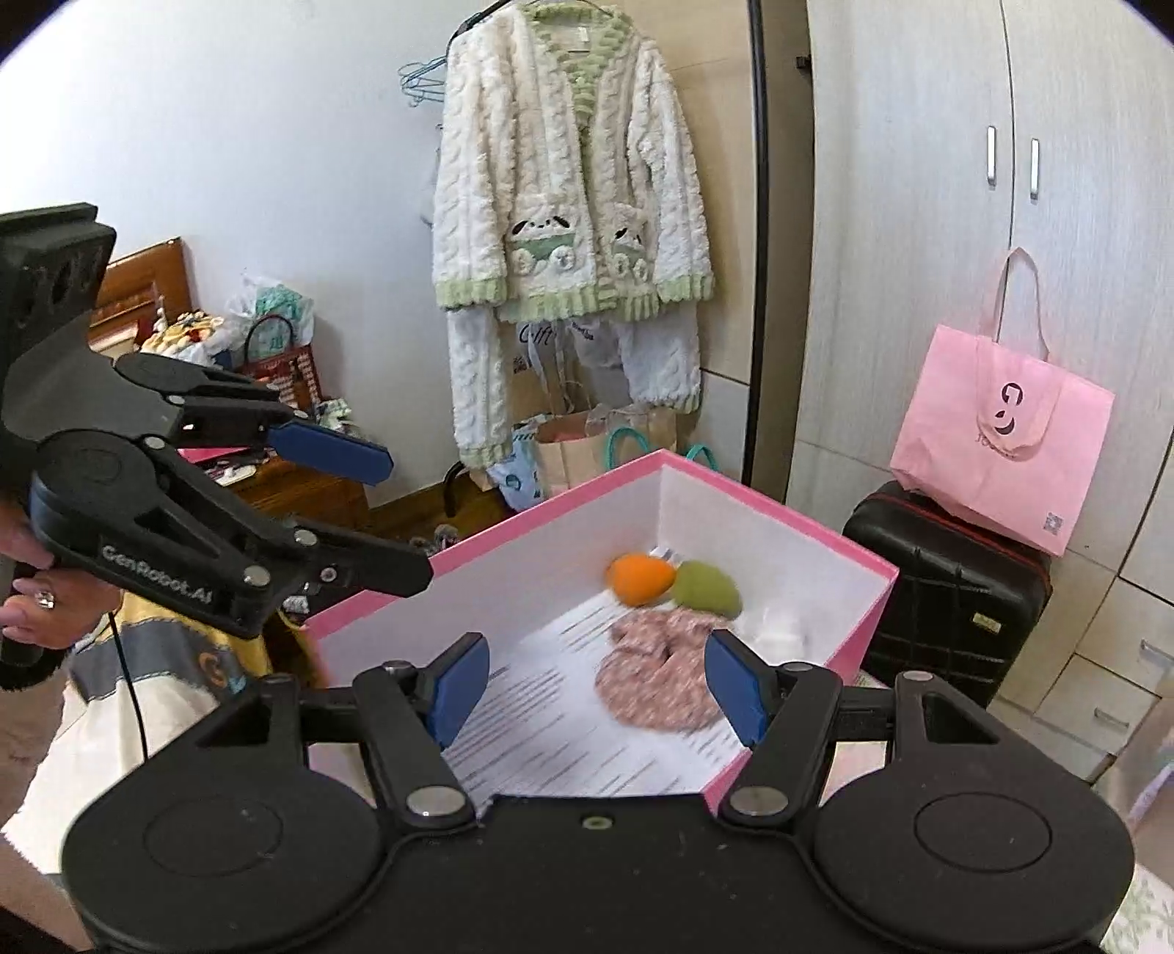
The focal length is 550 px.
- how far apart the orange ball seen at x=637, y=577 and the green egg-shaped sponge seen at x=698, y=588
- 48 millimeters.
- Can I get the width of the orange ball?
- 45 millimeters.
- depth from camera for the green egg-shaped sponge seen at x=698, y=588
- 394 millimeters.
